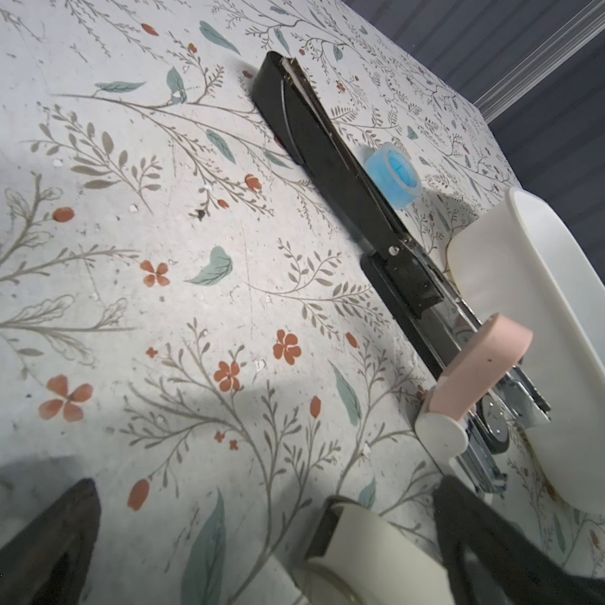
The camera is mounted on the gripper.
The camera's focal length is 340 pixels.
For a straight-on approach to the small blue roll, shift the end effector 10.2 cm to the right and 5.6 cm up.
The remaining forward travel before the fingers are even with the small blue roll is 22.7 cm.
